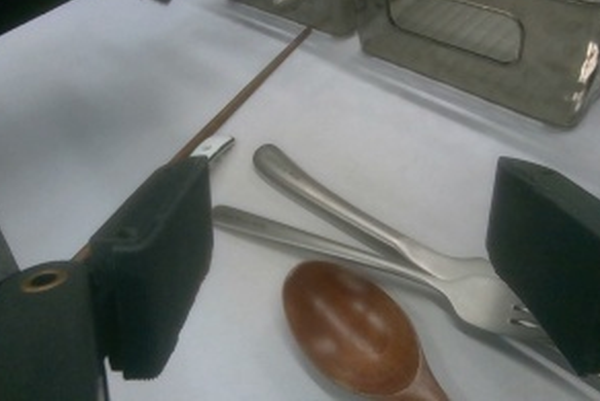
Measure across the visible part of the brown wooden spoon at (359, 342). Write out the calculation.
True size ≈ 3.7 cm
Endpoints: (325, 373), (398, 309)
Size in pixels = √((398 - 325)² + (373 - 309)²) = 97 px
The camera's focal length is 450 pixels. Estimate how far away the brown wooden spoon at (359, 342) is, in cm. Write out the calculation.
Distance from the camera = focal length · true size / size in pixels = 450 · 3.7 / 97 = 17.2 cm
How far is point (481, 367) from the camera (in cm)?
17.4
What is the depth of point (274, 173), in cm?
25.7
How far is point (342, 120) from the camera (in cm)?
27.9
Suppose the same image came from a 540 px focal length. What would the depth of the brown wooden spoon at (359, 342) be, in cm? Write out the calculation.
Distance from the camera = focal length · true size / size in pixels = 540 · 3.7 / 97 = 20.6 cm
